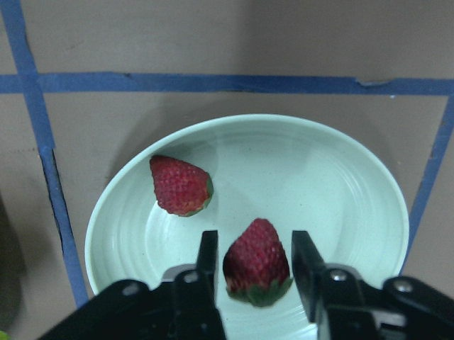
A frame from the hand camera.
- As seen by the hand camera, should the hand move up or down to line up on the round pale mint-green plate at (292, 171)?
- Up
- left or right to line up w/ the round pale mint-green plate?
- Right
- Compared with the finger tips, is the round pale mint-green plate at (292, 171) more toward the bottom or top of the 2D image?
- Top
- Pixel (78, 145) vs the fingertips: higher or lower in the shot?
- Higher
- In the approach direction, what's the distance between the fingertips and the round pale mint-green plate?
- Approx. 4.6 cm
